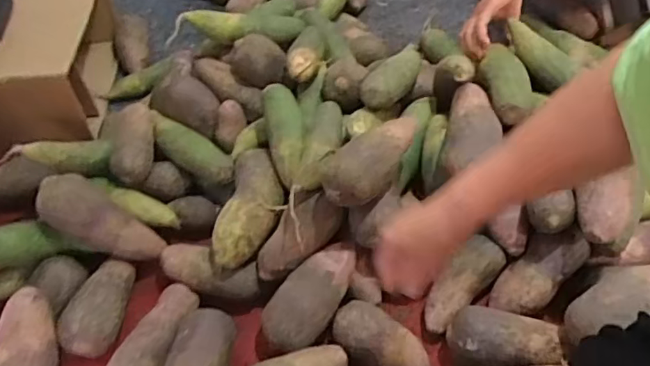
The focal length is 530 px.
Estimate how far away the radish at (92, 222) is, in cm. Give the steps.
Endpoints: (39, 184), (157, 257)
Physical span ≈ 19.3 cm
Span in pixels = √((157 − 39)² + (257 − 184)²) = 139 px
Distance = focal length × physical span ÷ span in pixels = 530 × 19.3 ÷ 139 = 73.6 cm
